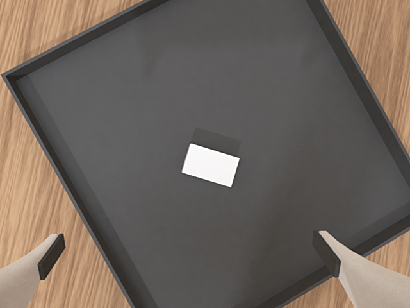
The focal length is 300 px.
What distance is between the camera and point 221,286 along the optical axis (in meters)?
0.19

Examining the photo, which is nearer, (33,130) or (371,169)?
(33,130)

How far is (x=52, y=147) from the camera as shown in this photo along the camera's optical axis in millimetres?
181

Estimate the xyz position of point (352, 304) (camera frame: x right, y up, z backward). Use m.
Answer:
(0.096, -0.100, -0.206)

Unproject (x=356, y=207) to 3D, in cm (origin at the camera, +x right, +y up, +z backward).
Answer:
(9.9, -3.5, -20.4)

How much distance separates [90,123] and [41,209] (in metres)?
0.06

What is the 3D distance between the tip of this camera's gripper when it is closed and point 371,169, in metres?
0.15

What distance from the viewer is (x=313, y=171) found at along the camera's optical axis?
0.20 meters

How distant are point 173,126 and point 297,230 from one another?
0.10 m

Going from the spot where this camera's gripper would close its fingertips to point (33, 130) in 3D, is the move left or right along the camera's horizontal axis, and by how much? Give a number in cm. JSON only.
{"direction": "left", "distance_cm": 9.4}

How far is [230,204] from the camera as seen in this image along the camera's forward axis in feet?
0.64

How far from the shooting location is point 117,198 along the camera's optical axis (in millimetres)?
185

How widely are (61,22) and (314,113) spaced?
17.3 cm

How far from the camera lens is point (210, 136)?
0.19 metres

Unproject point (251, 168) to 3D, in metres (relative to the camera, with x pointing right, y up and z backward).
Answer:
(0.029, -0.009, -0.196)

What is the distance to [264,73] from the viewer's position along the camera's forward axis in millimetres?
199

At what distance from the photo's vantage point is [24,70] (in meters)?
0.17

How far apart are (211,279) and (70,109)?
140mm

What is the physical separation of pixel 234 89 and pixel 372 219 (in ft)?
0.41

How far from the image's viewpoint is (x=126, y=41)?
0.19m

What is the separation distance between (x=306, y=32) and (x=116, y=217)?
0.563 feet
